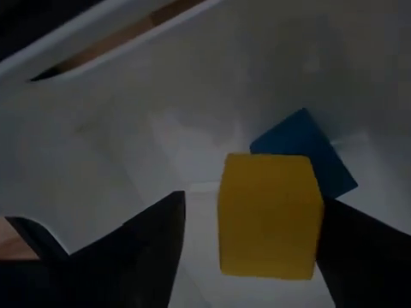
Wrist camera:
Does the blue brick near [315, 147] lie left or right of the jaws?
Right

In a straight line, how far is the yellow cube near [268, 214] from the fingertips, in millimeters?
27 millimeters

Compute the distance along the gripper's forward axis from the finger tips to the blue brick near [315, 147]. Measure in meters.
0.01 meters

